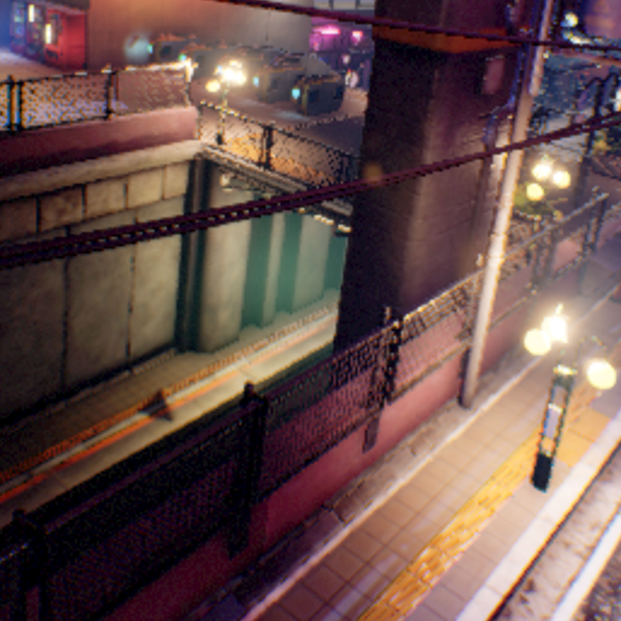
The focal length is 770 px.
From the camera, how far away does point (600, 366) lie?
9.24 m

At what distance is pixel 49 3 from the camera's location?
26.2 metres

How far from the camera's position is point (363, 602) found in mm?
8651

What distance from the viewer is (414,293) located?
13.2 metres

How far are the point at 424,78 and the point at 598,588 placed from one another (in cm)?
696

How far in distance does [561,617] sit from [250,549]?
3368 mm

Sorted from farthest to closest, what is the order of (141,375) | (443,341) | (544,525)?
(141,375) → (443,341) → (544,525)

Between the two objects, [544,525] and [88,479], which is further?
[88,479]

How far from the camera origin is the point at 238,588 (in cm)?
857

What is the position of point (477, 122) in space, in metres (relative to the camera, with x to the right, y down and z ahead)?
(2.82, -3.20, 12.57)

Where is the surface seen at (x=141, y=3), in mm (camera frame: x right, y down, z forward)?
(-6183, -11234, 26609)

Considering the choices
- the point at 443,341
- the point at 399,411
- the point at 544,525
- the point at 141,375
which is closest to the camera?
the point at 544,525

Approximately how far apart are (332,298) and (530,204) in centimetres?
1112

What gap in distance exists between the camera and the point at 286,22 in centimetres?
3288

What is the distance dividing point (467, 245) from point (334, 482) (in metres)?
5.48

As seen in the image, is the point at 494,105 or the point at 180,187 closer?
the point at 494,105

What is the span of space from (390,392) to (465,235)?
204 inches

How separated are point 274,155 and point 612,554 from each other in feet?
43.3

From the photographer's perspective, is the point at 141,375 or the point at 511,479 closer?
the point at 511,479

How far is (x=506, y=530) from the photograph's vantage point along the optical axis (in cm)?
973

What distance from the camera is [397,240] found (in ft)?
41.9

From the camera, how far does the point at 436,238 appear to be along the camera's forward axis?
511 inches

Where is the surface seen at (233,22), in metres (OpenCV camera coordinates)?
(-3.20, -12.00, 30.42)
